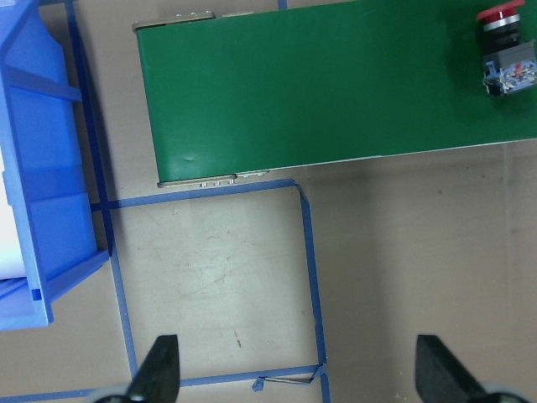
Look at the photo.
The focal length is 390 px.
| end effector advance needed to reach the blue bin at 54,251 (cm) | 21.8 |
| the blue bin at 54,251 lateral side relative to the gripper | left |
